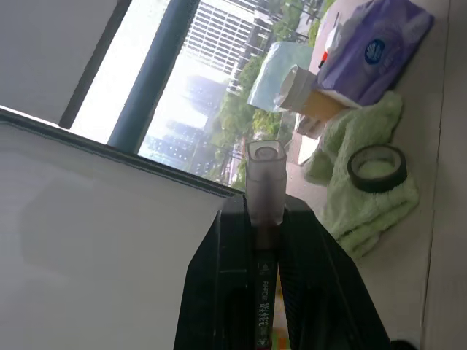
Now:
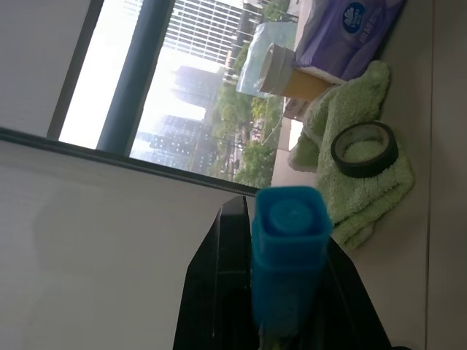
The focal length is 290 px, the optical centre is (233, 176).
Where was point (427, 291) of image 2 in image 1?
[428, 296]
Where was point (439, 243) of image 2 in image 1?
[441, 255]
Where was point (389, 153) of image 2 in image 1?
[399, 173]
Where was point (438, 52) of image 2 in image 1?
[447, 91]
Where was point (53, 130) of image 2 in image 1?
[65, 122]
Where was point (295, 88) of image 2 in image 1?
[312, 107]
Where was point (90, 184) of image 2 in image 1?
[98, 177]
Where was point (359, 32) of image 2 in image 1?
[378, 65]
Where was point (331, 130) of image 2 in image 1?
[347, 149]
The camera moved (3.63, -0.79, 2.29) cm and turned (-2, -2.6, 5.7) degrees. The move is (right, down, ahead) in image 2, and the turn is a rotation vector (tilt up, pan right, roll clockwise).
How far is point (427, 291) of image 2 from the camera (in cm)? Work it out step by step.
In image 1: (428, 296)
Lens distortion: small
Corrected for the turn = (428, 296) rotated by (2, 2.6, -5.7) degrees = (456, 267)
Shift in x = 456 - 427 = 29 px
Pixels from centre = 456 - 233 = 223 px
Depth = (focal length * move right - pixels from centre * move ahead) / shift = (290 * 3.63 - 223 * 2.29) / 29 = (1052.7 - 510.67) / 29 = 542.03 / 29 = 18.7 cm
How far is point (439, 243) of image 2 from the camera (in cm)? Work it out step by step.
In image 1: (441, 255)
Lens distortion: small
Corrected for the turn = (441, 255) rotated by (2, 2.6, -5.7) degrees = (466, 225)
Shift in x = 466 - 439 = 27 px
Pixels from centre = 466 - 233 = 233 px
Depth = (focal length * move right - pixels from centre * move ahead) / shift = (290 * 3.63 - 233 * 2.29) / 27 = (1052.7 - 533.57) / 27 = 519.13 / 27 = 19.2 cm
